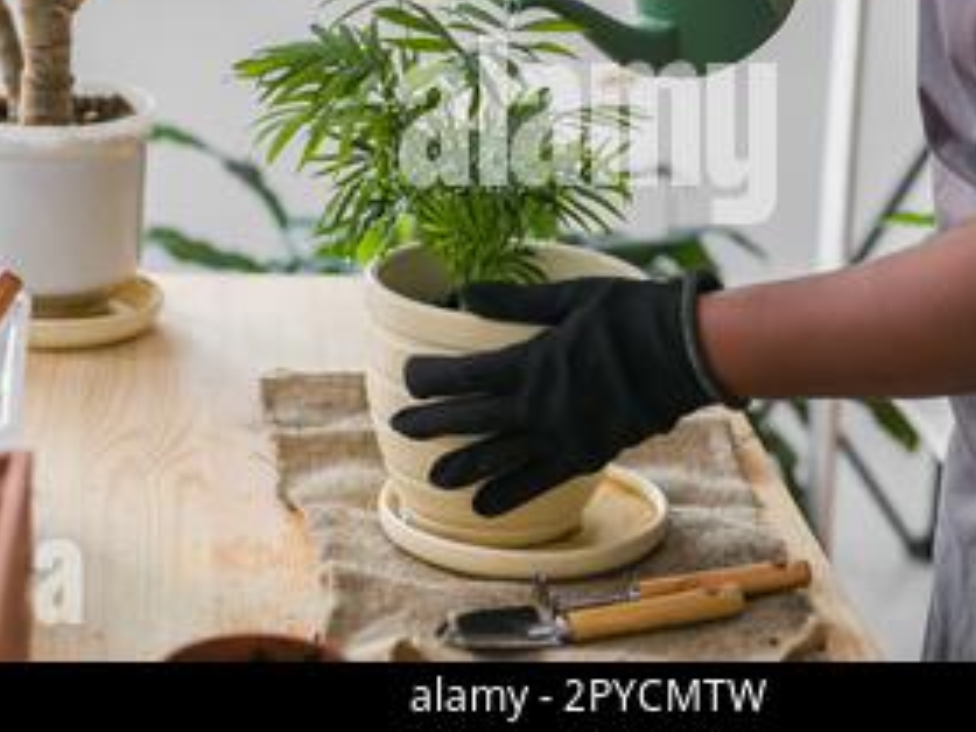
- For this image, determine the depth of the plant pot saucer near (564, 558). A rough figure will do.
- 215 cm
- Compute the depth of the black rubber glove near (561, 383) in camera coordinates. A rough figure will do.
- 203 cm
- distance from the black rubber glove near (561, 383) to the plant pot saucer near (564, 558)? A rough figure will do.
- 16 cm
- Seen from the camera, which is farther off, pixel (57, 190) or the white ceramic pot near (460, 334)?
- Pixel (57, 190)
- How far away from the viewer does the burlap cloth sit? A rough figure will do.
- 211 cm
- Say whether pixel (26, 75) is located less than 510 cm from the camera that shot this.
- Yes
- the depth at pixel (365, 68)? A rough figure will do.
- 219 cm
